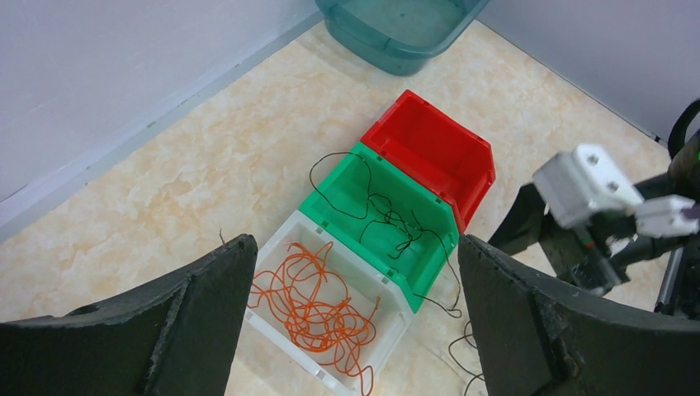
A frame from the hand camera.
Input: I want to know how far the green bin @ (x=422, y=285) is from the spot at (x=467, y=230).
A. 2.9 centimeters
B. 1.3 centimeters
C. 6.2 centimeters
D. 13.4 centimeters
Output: D
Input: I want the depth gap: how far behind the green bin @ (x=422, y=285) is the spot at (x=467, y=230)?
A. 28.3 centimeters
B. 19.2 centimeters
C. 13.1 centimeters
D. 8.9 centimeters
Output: D
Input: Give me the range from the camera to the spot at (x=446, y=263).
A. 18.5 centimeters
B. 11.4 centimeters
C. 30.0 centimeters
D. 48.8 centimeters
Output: D
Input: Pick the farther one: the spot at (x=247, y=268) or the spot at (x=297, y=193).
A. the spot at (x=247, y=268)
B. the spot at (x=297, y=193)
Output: B
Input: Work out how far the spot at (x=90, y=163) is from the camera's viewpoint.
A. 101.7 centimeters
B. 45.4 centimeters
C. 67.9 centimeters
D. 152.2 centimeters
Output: B
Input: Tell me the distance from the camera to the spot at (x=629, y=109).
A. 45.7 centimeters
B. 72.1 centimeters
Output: B
